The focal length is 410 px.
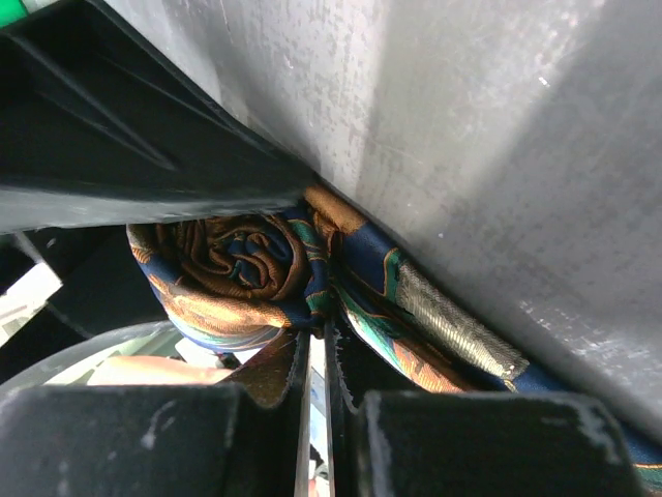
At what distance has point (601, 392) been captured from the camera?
0.09 m

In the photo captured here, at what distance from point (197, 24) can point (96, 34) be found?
28 millimetres

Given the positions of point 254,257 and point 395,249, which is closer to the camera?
point 395,249

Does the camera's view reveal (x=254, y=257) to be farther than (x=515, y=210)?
Yes

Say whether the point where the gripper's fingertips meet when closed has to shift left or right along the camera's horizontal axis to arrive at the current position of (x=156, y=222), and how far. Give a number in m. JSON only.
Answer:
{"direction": "left", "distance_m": 0.043}

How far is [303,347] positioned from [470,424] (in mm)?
71

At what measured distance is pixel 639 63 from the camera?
1.85 inches

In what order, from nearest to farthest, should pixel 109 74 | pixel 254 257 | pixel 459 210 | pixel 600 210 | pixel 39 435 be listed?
pixel 39 435 < pixel 600 210 < pixel 459 210 < pixel 109 74 < pixel 254 257

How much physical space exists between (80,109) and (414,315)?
4.08 inches

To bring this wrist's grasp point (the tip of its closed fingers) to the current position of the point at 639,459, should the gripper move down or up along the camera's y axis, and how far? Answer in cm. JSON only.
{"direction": "down", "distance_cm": 2.4}

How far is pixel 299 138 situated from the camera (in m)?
0.12

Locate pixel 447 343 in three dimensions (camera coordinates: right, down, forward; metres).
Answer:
(0.032, 0.025, 0.112)

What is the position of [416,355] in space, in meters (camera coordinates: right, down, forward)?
(0.024, 0.030, 0.116)

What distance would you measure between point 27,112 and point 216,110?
45 millimetres

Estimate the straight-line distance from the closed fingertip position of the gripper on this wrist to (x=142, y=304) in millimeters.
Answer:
72

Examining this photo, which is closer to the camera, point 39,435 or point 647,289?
point 39,435

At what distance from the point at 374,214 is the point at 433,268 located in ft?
0.07

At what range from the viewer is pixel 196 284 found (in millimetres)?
134

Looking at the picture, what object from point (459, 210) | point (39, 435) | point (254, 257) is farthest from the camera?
point (254, 257)

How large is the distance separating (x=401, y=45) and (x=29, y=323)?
0.539ft

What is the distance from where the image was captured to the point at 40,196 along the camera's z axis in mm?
88

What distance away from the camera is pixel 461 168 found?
7.8 centimetres

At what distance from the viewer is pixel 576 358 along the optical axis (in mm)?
86

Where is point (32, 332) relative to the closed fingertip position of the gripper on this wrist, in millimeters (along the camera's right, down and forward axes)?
(-109, 10, 3)

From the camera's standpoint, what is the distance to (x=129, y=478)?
3.0cm

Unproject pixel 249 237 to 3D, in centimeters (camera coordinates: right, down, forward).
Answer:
(-2.8, -0.5, 14.0)

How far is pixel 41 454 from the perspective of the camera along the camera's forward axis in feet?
0.10
